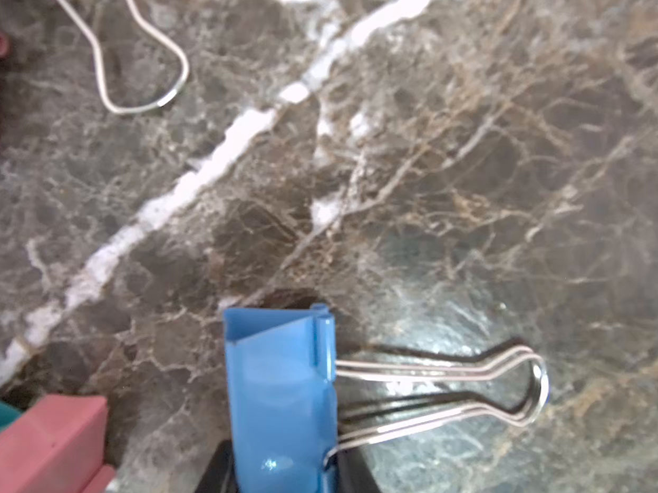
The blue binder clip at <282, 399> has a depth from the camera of 7.4 centimetres.
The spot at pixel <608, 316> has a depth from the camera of 9.6 centimetres.
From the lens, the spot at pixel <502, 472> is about 10.2 centimetres away.
